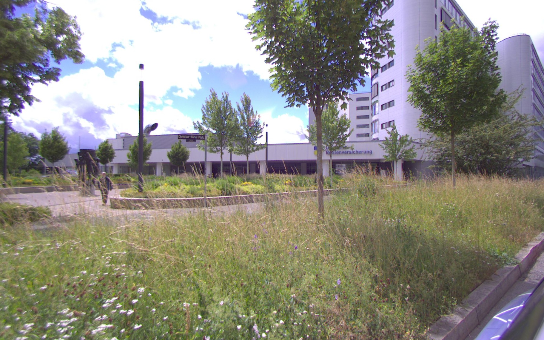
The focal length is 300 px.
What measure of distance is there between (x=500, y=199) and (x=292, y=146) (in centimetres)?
3696

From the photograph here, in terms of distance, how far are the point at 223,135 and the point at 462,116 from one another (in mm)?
13849

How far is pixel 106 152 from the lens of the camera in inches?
1421

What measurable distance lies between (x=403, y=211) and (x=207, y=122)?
55.8ft

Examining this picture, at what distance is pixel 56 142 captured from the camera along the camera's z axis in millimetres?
30405

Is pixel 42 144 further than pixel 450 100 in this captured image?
Yes

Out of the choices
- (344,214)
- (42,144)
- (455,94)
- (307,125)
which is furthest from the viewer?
(42,144)

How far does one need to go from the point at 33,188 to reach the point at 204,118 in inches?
618

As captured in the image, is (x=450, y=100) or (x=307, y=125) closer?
(x=450, y=100)

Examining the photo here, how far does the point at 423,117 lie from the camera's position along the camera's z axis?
12362 mm

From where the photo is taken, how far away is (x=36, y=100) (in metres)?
11.4

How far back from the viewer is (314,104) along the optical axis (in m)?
5.72

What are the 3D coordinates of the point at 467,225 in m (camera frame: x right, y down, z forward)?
(4.18, 1.16, 6.44)

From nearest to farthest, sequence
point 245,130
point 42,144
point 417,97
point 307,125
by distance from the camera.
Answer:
point 417,97 → point 307,125 → point 245,130 → point 42,144

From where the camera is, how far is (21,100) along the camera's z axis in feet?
36.0

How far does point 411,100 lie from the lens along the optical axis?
1262 centimetres

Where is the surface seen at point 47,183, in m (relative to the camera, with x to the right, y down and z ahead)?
(-19.71, 1.17, 25.52)

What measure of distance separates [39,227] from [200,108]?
16.8m

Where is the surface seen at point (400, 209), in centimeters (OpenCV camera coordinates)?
(310, 91, 721)

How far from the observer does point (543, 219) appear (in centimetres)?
773

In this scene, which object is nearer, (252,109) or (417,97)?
(417,97)

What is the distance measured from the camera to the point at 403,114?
4722 cm

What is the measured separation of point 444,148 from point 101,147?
36272mm
